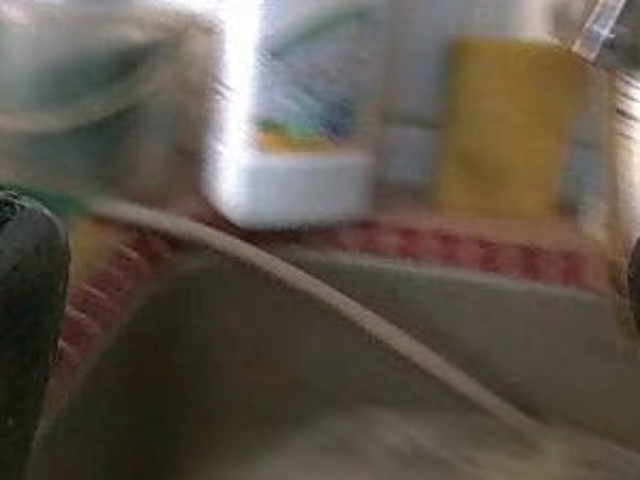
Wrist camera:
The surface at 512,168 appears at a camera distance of 45.3 centimetres.
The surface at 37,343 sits 8.8 centimetres from the camera.
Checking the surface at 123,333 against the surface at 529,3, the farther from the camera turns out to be the surface at 529,3.
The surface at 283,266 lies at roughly 40.3 centimetres from the camera.
